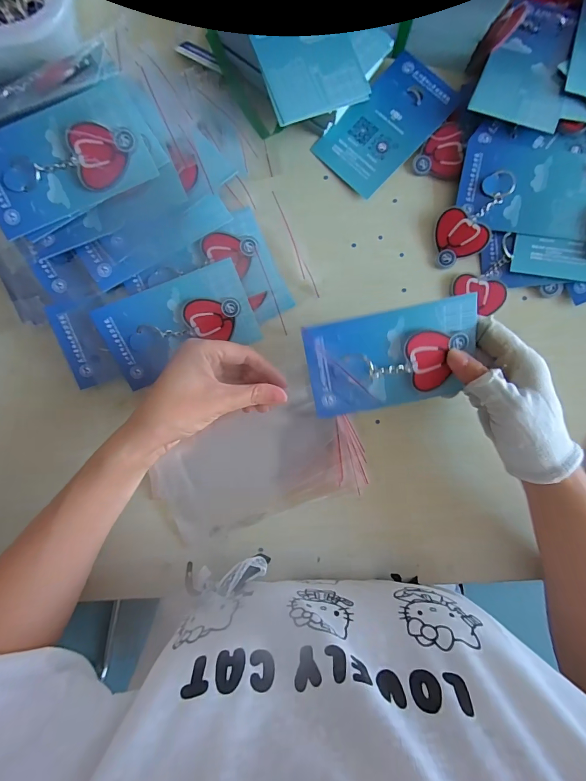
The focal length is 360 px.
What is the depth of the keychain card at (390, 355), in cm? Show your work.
Edges: (309, 377), (475, 342)
Physical size ≈ 13.5 cm
Size in the image = √((475 - 309)² + (377 - 342)²) = 170 px
Depth = focal length × physical size / size in the image = 360 × 13.5 / 170 = 28.6 cm
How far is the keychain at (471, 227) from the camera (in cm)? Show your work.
Edges: (437, 249), (515, 184)
Physical size ≈ 9.8 cm
Size in the image = √((515 - 437)² + (249 - 184)²) = 102 px
Depth = focal length × physical size / size in the image = 360 × 9.8 / 102 = 34.6 cm
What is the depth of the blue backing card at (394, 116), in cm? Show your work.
Edges: (435, 74), (337, 177)
Physical size ≈ 14.2 cm
Size in the image = √((435 - 337)² + (177 - 74)²) = 142 px
Depth = focal length × physical size / size in the image = 360 × 14.2 / 142 = 36.0 cm
